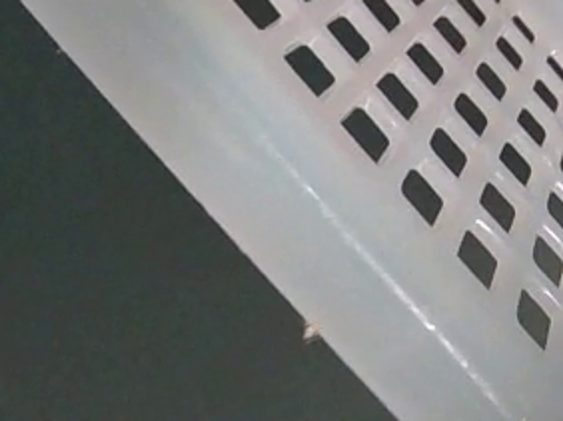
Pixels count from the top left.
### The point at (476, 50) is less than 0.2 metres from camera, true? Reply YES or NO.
YES

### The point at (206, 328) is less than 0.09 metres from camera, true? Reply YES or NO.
NO

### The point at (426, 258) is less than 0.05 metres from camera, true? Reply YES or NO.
NO

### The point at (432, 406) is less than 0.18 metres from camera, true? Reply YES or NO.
YES

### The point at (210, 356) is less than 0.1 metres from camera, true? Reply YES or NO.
NO

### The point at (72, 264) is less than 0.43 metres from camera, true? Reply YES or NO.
YES

